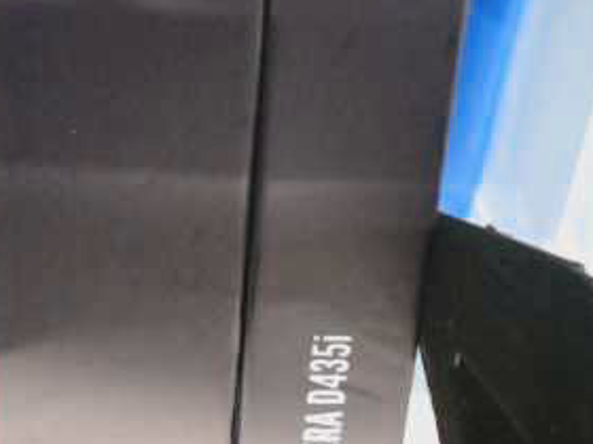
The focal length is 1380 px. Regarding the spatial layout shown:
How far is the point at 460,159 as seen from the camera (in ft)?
1.472

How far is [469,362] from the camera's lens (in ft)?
0.458

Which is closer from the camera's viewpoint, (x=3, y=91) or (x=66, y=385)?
(x=3, y=91)

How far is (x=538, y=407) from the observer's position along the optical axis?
0.120 m

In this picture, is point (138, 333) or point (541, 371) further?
point (138, 333)

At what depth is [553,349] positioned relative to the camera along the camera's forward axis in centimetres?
11.6

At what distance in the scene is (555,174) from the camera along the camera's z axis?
35.2cm

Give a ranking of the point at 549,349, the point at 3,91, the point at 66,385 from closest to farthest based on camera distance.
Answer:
1. the point at 549,349
2. the point at 3,91
3. the point at 66,385

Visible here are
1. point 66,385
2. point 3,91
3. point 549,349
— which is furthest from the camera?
point 66,385

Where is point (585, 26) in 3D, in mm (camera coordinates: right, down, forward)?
(73, -50, 353)

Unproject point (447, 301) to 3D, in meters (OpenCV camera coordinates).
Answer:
(0.016, 0.008, 0.146)

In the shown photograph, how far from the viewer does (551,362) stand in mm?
116

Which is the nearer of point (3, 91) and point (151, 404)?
point (3, 91)

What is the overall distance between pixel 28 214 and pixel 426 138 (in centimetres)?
4.3

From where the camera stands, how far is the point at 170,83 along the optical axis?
0.459 ft

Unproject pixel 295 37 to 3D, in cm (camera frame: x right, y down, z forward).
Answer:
(0.0, -1.9, 13.9)

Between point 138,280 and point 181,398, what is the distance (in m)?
0.017

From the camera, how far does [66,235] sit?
14.9 centimetres

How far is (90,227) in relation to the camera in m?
0.148

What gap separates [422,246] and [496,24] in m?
0.285

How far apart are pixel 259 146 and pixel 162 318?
2.4 cm

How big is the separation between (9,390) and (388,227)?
0.048 metres

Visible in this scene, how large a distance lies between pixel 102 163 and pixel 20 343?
0.025 metres
